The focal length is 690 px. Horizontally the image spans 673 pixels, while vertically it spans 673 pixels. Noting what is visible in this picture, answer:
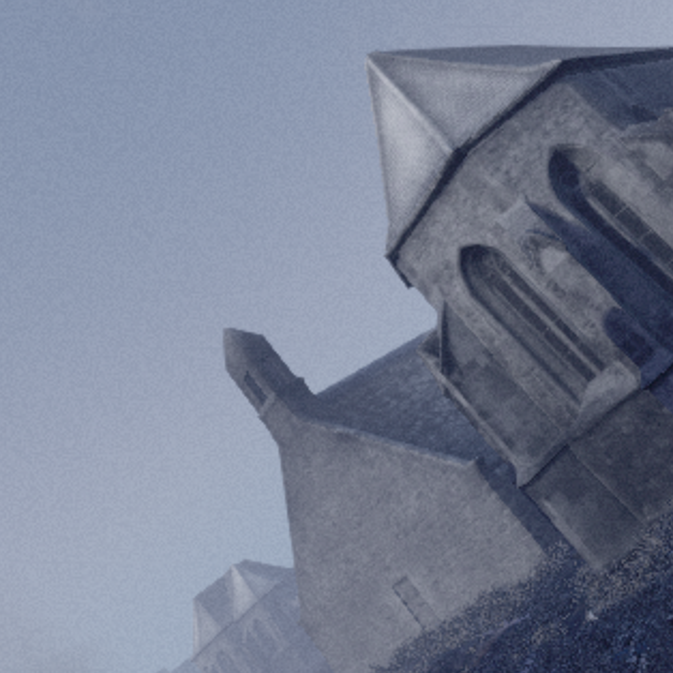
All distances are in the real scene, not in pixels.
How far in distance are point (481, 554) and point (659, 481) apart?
9.30 meters

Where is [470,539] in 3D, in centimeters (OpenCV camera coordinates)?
(407, 583, 2057)

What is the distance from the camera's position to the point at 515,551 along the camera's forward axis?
63.2 feet

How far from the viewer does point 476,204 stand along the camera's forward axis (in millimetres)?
12763

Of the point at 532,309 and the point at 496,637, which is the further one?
the point at 496,637

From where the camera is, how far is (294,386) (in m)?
26.1

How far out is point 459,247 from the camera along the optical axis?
1333 cm

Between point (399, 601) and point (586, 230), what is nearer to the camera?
point (586, 230)

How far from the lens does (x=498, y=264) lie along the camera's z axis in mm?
13405

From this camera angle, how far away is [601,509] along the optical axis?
12.6m

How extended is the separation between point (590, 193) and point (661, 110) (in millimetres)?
3356

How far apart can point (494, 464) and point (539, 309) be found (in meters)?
7.96

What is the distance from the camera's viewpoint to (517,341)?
13.3m

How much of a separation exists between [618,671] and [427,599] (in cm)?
1547

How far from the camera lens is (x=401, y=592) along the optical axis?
80.5 feet

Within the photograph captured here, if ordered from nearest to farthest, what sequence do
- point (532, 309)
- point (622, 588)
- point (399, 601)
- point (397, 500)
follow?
1. point (622, 588)
2. point (532, 309)
3. point (397, 500)
4. point (399, 601)

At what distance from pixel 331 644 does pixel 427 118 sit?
21.9 m

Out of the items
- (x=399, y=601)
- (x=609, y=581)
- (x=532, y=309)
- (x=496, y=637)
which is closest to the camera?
(x=609, y=581)

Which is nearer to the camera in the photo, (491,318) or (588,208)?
(588,208)

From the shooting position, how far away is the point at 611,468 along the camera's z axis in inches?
492

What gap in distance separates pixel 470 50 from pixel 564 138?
725 centimetres

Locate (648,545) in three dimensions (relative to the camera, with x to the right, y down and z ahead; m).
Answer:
(5.30, 3.46, 11.46)

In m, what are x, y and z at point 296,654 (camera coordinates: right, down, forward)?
(-3.21, 30.05, 70.33)
